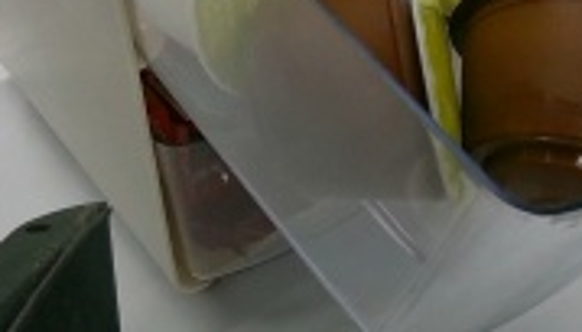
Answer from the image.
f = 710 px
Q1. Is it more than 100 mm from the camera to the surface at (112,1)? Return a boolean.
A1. true

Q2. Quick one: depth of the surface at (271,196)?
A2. 126 mm

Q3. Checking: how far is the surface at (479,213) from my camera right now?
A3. 77 mm

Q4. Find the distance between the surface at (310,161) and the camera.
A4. 105 mm

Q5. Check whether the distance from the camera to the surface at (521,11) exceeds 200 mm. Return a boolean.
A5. false

